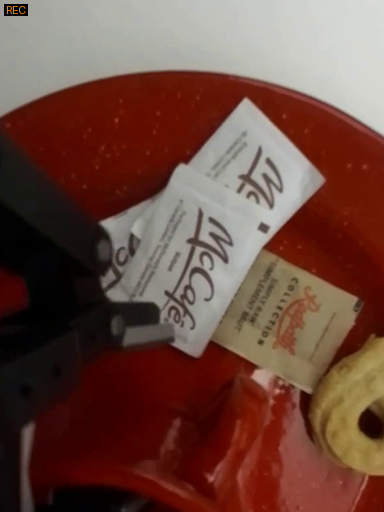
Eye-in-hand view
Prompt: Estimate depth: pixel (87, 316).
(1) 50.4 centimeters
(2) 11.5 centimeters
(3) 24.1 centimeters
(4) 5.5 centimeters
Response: 2

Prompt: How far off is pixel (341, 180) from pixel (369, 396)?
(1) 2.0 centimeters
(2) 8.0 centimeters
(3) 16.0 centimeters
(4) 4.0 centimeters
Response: 2

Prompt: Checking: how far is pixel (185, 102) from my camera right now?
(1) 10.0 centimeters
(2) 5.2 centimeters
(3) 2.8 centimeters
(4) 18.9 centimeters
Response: 4

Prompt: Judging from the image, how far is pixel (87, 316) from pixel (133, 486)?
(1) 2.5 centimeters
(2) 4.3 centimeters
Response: 2

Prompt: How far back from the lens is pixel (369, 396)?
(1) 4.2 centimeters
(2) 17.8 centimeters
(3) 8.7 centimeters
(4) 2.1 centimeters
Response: 2

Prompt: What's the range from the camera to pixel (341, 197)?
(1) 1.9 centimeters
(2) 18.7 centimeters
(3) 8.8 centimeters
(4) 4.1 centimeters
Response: 2

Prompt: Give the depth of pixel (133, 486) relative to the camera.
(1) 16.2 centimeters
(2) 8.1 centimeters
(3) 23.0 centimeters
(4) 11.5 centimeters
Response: 4

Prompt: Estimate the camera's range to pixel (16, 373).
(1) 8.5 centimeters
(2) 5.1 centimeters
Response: 1

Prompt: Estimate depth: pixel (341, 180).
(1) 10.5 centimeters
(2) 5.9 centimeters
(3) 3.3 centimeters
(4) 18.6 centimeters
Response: 4

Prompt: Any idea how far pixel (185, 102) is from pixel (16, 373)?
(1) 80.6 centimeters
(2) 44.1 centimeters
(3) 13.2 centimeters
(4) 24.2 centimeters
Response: 3

